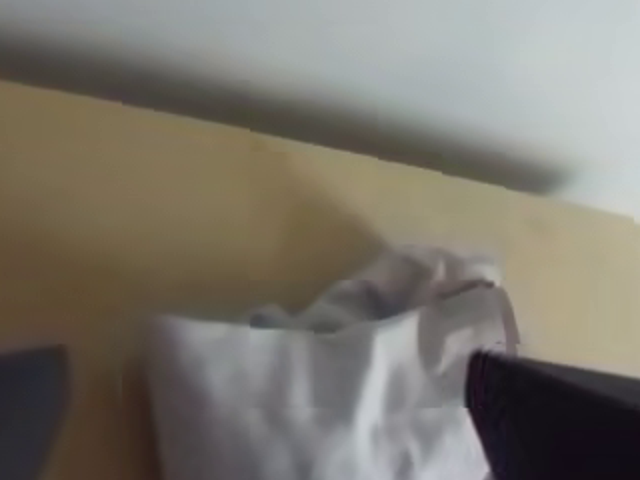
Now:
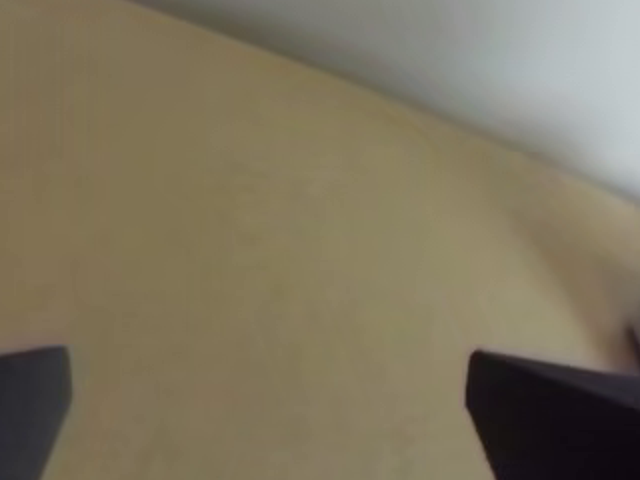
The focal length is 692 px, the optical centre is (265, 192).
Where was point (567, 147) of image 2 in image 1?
[314, 90]
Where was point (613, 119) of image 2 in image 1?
[366, 56]
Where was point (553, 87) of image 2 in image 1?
[284, 31]
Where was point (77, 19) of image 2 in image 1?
out of view
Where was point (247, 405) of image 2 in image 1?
out of view
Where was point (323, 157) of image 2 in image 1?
out of view
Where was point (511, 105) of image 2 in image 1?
[236, 55]
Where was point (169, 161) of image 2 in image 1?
out of view
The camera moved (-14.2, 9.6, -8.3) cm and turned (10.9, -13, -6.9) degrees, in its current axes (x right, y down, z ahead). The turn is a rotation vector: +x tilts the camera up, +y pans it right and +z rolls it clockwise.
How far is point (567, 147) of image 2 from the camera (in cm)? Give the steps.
Same point in image 1: (314, 90)
Lens distortion: too large to triangulate
Depth ~ 74.9 cm
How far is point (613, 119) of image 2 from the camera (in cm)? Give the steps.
Same point in image 1: (366, 56)
Lens distortion: too large to triangulate
Depth ~ 71.3 cm
